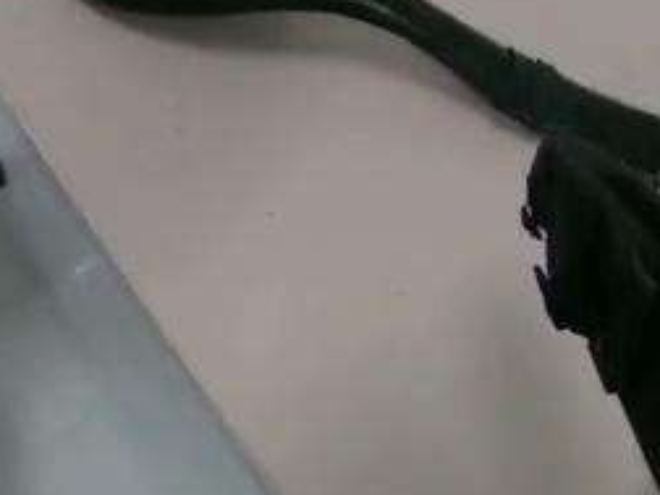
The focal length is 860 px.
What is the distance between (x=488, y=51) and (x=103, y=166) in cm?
9.5

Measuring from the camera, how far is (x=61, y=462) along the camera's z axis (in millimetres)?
820

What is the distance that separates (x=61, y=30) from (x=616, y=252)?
0.140 meters

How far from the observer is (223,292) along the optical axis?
19.7 centimetres

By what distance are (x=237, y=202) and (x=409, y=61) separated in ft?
0.193

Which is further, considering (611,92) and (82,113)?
(611,92)

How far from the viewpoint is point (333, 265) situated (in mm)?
206

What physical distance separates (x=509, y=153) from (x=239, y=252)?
0.243ft

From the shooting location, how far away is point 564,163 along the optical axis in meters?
0.119

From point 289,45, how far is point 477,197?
0.059m

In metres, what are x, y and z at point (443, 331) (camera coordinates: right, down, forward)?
(0.025, 0.019, 0.212)

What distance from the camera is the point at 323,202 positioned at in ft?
0.682

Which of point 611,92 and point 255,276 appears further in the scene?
point 611,92

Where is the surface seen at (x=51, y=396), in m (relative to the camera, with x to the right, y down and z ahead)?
(-0.273, 0.148, 0.815)

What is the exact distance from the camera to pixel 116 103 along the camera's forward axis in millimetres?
196

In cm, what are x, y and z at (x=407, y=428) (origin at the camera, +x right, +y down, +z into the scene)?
(1.6, 4.1, 20.6)

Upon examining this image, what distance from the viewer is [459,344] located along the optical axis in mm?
213

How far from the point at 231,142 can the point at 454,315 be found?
2.62 inches

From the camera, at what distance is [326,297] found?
0.671 ft

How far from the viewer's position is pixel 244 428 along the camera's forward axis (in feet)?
0.638
